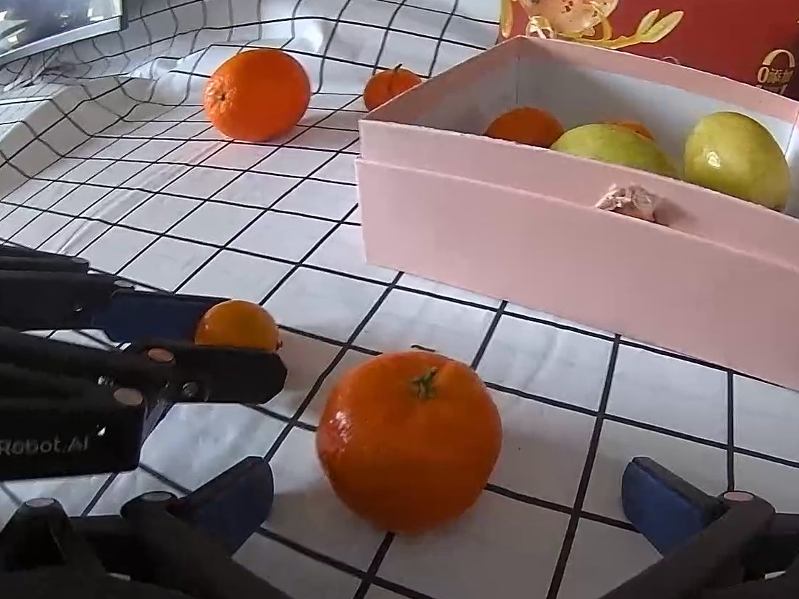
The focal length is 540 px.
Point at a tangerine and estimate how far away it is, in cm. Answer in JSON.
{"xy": [409, 435], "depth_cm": 12.7}
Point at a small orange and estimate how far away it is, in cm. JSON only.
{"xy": [258, 95], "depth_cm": 31.6}
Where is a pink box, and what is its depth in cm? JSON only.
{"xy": [741, 286], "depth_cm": 16.7}
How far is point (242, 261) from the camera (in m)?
0.25
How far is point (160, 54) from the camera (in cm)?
48.9
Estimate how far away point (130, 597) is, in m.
0.05
